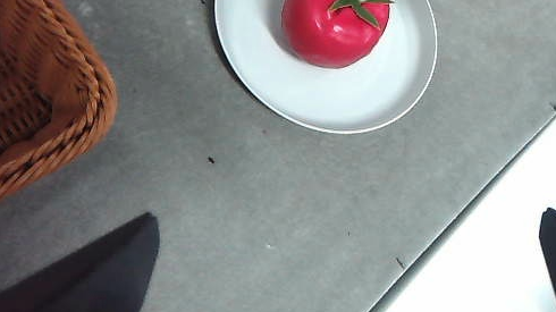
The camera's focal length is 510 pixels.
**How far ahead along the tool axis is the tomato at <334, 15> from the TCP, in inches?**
9.8 in

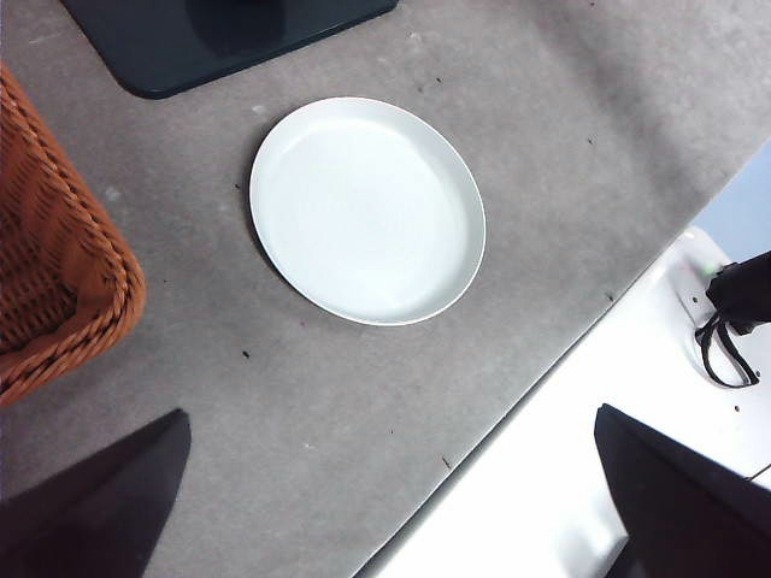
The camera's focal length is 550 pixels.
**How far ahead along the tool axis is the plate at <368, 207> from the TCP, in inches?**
12.5 in

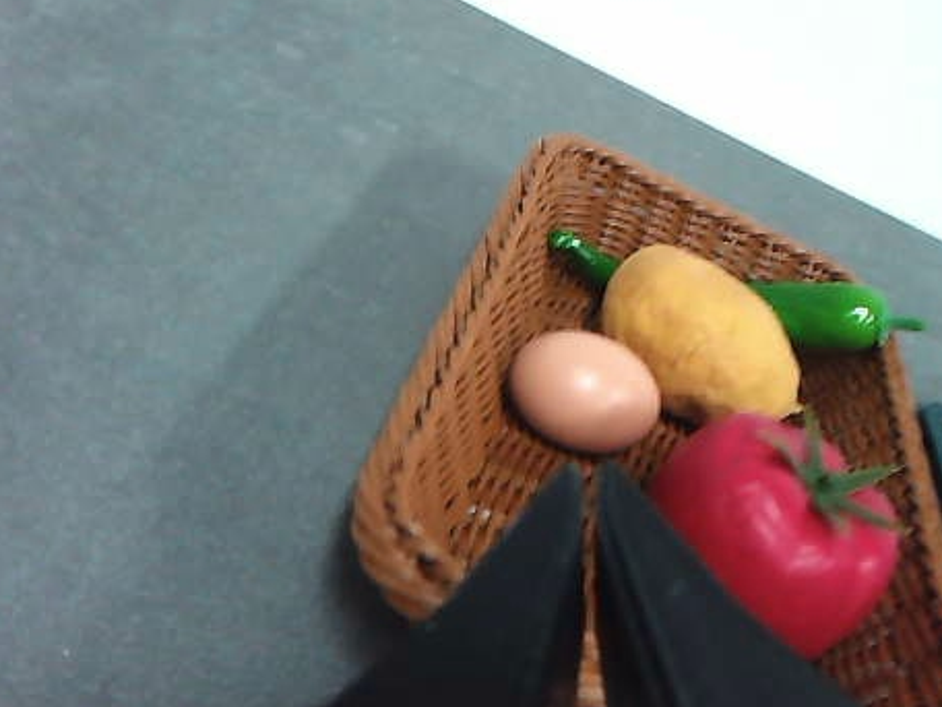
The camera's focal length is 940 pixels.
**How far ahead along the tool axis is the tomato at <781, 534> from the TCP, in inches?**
5.1 in

